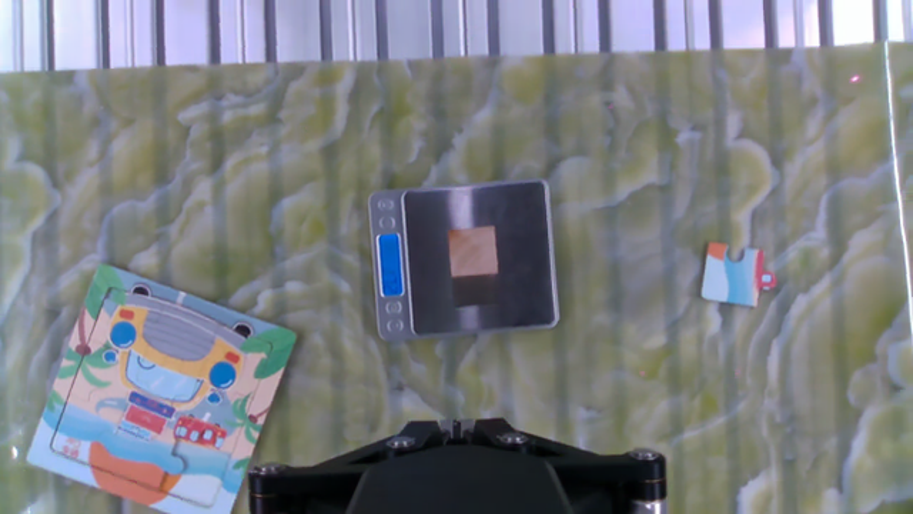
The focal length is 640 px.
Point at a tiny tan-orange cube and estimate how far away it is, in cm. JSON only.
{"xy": [474, 247], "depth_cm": 42.3}
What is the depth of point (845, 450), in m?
0.468
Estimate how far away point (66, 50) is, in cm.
46.8
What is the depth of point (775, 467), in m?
0.468
